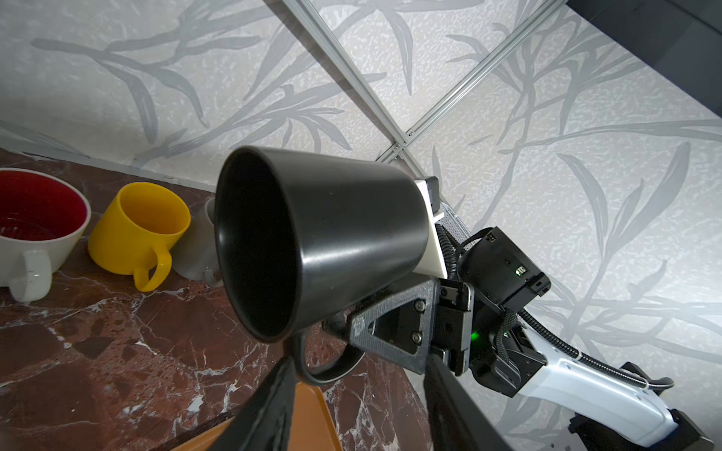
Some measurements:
If a tool must reach the yellow mug at (151, 201) from the side facing the black mug at (322, 221), is that left or right, from the camera's view?

right

Going by the picture, should the yellow mug at (151, 201) be shifted left or right to make it less off-centre?

right

If the camera were focused on the black mug at (322, 221), would switching to the yellow mug at (151, 201) mean focusing nearer?

no

Subtracting the camera distance of the black mug at (322, 221) from that of the yellow mug at (151, 201), is the result negative or positive?

positive

